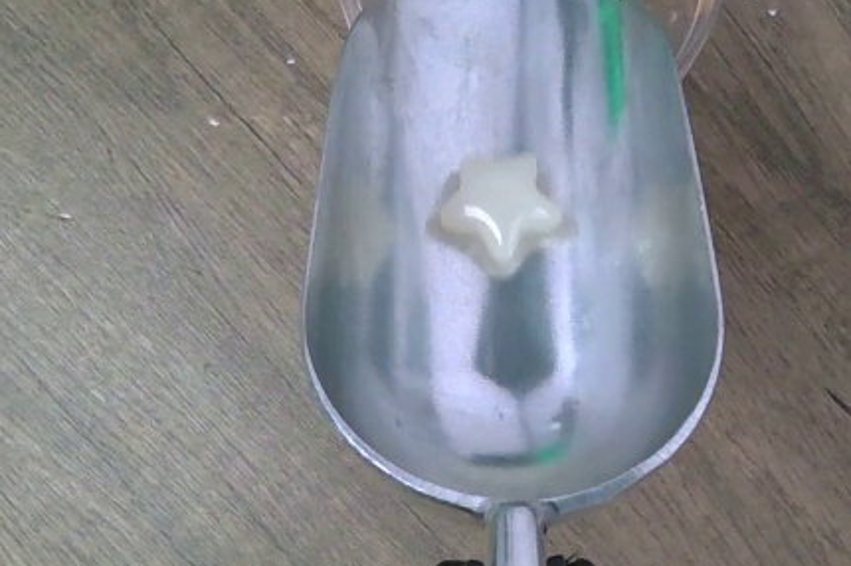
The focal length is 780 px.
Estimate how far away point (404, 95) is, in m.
0.124
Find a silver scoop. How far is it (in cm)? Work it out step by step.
Pixel: (519, 394)
Edge pixels: (319, 390), (711, 390)
Apparent size = 711 - 319 = 392 px
True size ≈ 5.1 cm
Depth = focal length * true size / apparent size = 780 * 5.1 / 392 = 10.1 cm
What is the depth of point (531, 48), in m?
0.125
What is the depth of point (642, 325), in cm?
10.8
